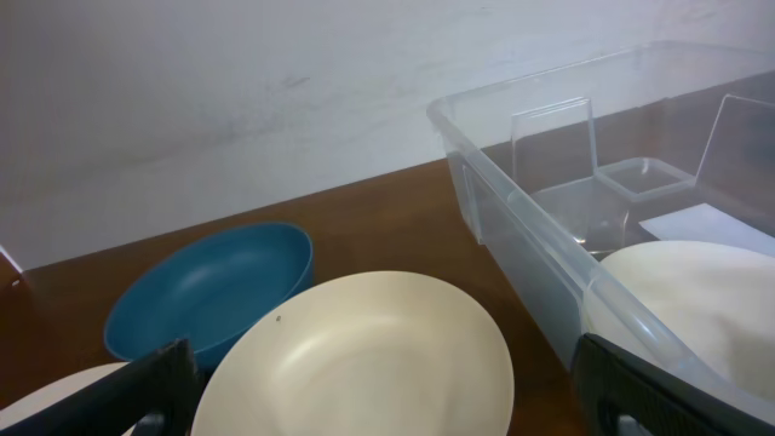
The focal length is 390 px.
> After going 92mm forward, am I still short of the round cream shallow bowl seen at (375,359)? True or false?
true
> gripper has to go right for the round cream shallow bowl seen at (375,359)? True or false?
false
